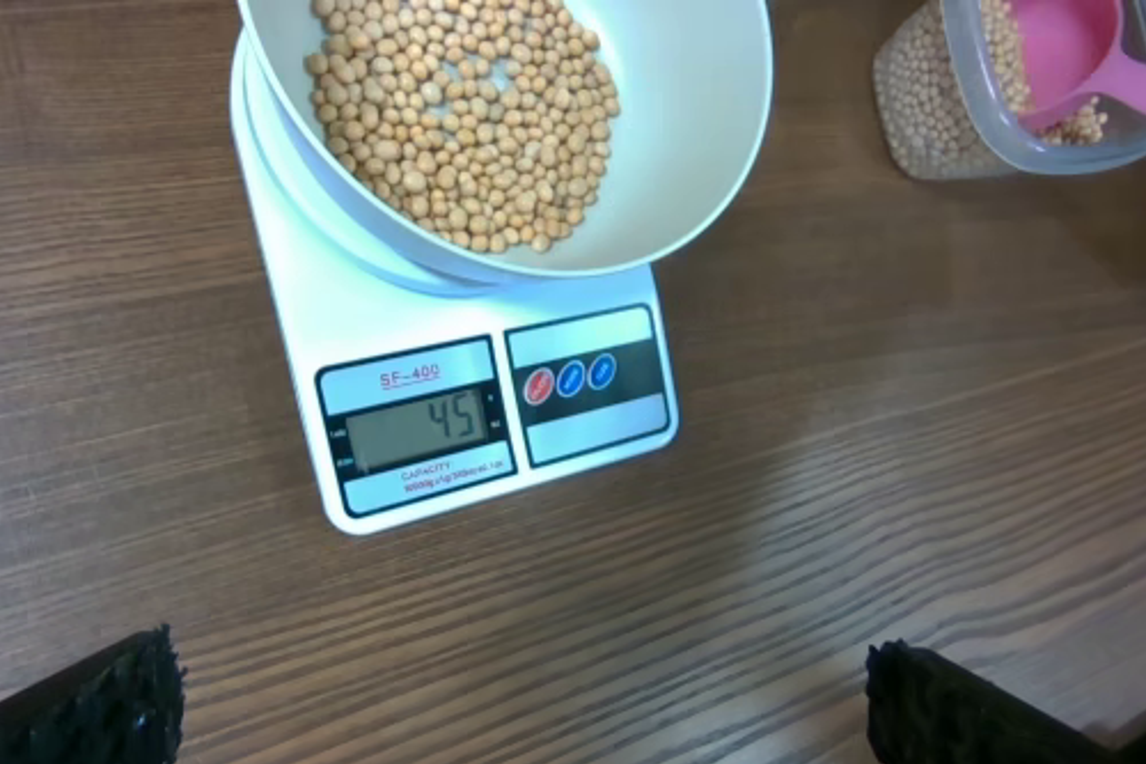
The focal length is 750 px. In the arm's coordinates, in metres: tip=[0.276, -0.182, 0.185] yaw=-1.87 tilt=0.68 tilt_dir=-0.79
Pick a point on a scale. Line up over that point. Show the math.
Scale: pixel (482, 388)
Spot straight below the gripper: (351, 568)
Offset right in the picture ~ 0.044 m
Offset up in the picture ~ 0.068 m
Picture right, in the arm's axes = (cos(yaw), sin(yaw)) = (cos(-1.87), sin(-1.87)) = (-0.295, -0.956)
Picture up, in the arm's axes = (-sin(yaw), cos(yaw)) = (0.956, -0.295)
Move = offset right * picture right + offset up * picture up = 0.044 * (-0.295, -0.956) + 0.068 * (0.956, -0.295) = (0.052, -0.062) m
New position = tip + move = (0.276, -0.182) + (0.052, -0.062) = (0.328, -0.244) m
Distance to move = sqrt(0.052**2 + (-0.062)**2) = 0.081 m
Already lined up (within 0.02 m)? 0.081 >= 0.02, so no
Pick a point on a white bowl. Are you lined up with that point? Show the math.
White bowl: pixel (686, 47)
Spot straight below the gripper: (351, 568)
Offset right in the picture ~ 0.103 m
Offset up in the picture ~ 0.191 m
Picture right, in the arm's axes = (cos(yaw), sin(yaw)) = (cos(-1.87), sin(-1.87)) = (-0.295, -0.956)
Picture up, in the arm's axes = (-sin(yaw), cos(yaw)) = (0.956, -0.295)
Move = offset right * picture right + offset up * picture up = 0.103 * (-0.295, -0.956) + 0.191 * (0.956, -0.295) = (0.152, -0.155) m
New position = tip + move = (0.276, -0.182) + (0.152, -0.155) = (0.428, -0.337) m
Distance to move = sqrt(0.152**2 + (-0.155)**2) = 0.217 m
Lined up (within 0.02 m)? 0.217 >= 0.02, so no
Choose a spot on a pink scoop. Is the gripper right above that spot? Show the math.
Pink scoop: pixel (1078, 65)
Spot straight below the gripper: (351, 568)
Offset right in the picture ~ 0.317 m
Offset up in the picture ~ 0.233 m
Picture right, in the arm's axes = (cos(yaw), sin(yaw)) = (cos(-1.87), sin(-1.87)) = (-0.295, -0.956)
Picture up, in the arm's axes = (-sin(yaw), cos(yaw)) = (0.956, -0.295)
Move = offset right * picture right + offset up * picture up = 0.317 * (-0.295, -0.956) + 0.233 * (0.956, -0.295) = (0.129, -0.372) m
New position = tip + move = (0.276, -0.182) + (0.129, -0.372) = (0.405, -0.554) m
Distance to move = sqrt(0.129**2 + (-0.372)**2) = 0.394 m
Lined up (within 0.02 m)? 0.394 >= 0.02, so no
